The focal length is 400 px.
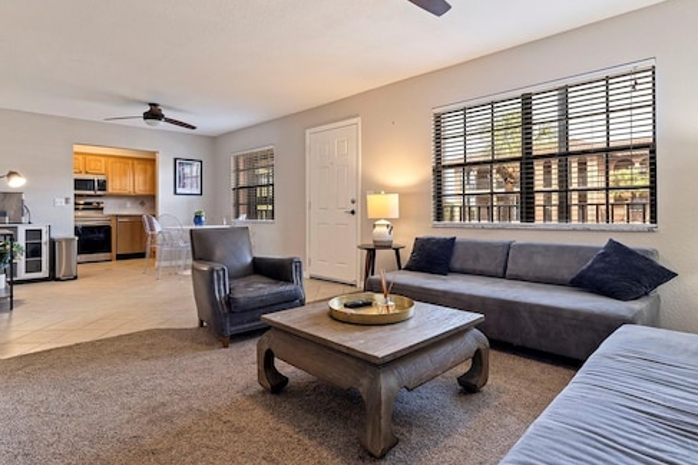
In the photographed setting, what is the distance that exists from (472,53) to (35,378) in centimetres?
420

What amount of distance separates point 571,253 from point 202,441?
284cm

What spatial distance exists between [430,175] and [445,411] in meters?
2.77

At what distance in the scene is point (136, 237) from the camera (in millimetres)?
8077

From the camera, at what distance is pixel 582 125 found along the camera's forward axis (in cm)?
332

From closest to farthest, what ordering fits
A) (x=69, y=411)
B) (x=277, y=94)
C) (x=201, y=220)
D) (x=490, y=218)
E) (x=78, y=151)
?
(x=69, y=411) → (x=490, y=218) → (x=277, y=94) → (x=201, y=220) → (x=78, y=151)

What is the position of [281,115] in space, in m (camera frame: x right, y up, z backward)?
(-1.06, 1.84, -6.20)

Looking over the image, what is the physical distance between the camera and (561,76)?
11.0ft

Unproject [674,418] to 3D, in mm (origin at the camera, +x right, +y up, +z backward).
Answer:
(880, -500, -1114)

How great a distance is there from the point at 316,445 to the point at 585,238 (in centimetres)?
274

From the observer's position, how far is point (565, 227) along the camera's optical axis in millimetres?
3410

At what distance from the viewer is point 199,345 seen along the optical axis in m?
2.99

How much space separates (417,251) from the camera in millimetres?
3895

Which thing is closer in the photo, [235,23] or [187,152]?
[235,23]

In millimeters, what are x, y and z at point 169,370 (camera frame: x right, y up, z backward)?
(-1106, -848, -2520)

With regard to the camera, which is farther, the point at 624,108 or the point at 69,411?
the point at 624,108

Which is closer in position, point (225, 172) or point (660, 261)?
point (660, 261)

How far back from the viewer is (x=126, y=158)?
7.87 meters

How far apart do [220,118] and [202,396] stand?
17.0 ft

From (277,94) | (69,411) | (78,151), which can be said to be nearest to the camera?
(69,411)

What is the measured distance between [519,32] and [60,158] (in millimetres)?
6625

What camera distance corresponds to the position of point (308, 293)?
4.78 metres

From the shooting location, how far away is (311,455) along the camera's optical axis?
167 cm
